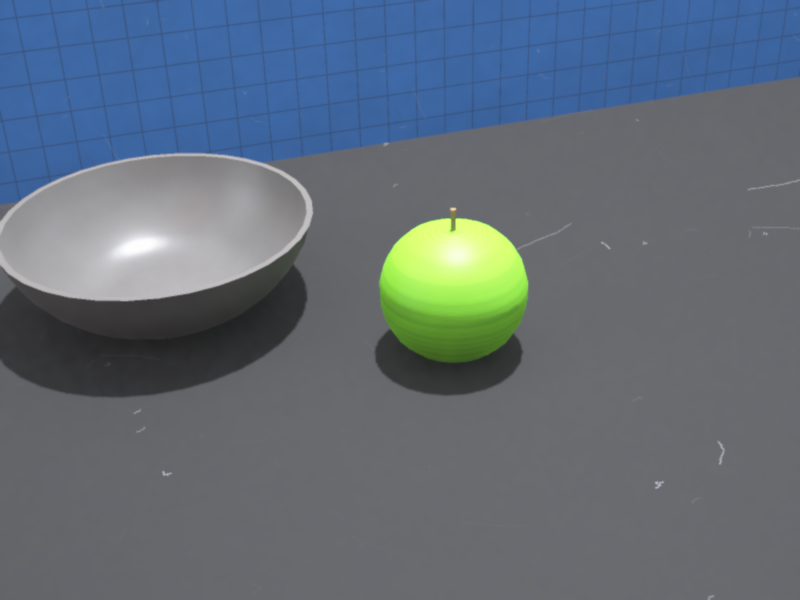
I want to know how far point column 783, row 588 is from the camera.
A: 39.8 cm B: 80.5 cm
A: 39.8 cm
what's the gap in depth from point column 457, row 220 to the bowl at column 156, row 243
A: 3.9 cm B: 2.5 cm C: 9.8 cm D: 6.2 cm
C: 9.8 cm
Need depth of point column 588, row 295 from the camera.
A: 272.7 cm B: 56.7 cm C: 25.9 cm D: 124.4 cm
B: 56.7 cm
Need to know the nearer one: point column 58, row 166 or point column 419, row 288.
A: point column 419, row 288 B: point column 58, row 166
A: point column 419, row 288
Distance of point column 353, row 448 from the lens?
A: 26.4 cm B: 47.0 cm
B: 47.0 cm
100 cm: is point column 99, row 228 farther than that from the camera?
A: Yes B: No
B: No
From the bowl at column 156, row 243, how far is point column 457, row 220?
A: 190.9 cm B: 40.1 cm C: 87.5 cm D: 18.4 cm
D: 18.4 cm
